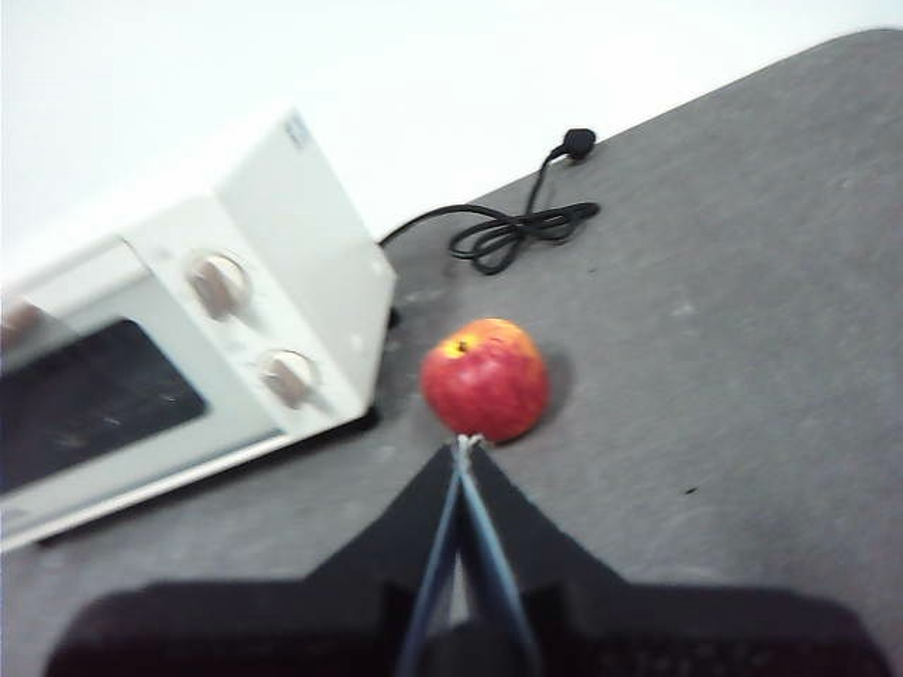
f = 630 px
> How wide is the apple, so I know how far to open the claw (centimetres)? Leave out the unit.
7.3
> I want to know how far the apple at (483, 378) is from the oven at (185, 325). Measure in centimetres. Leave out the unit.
19.0
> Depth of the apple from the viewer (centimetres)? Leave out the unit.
36.4
